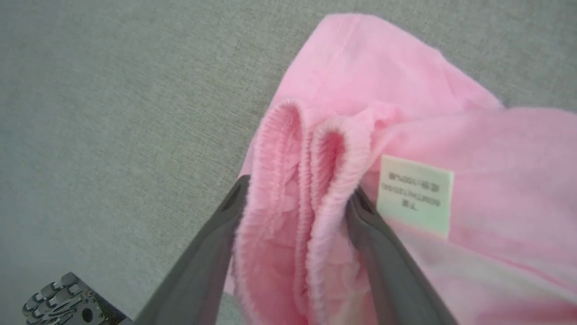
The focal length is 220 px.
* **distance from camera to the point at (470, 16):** 116 mm
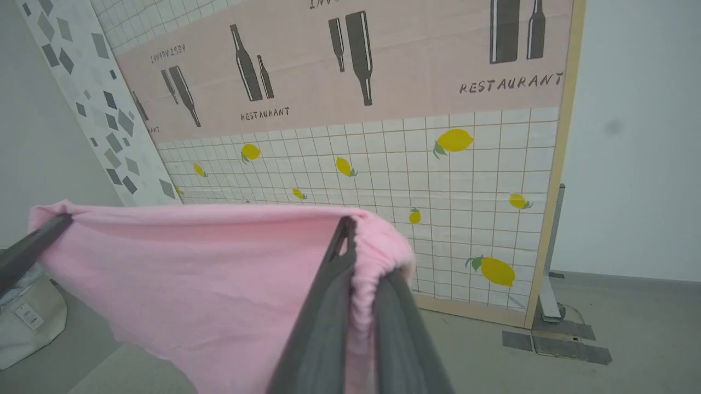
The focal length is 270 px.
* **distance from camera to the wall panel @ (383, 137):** 643 mm
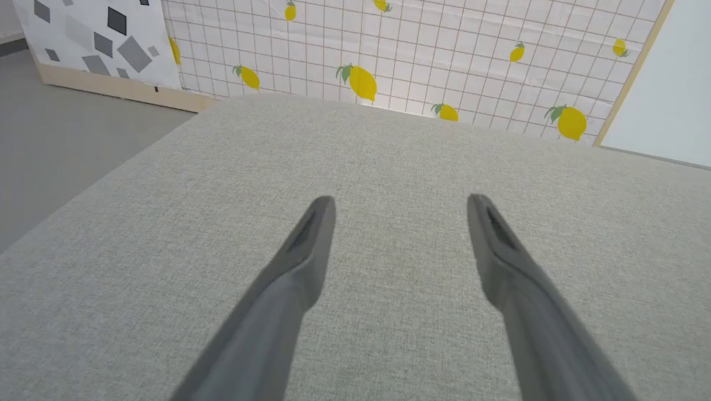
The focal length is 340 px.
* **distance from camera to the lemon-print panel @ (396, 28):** 810 mm
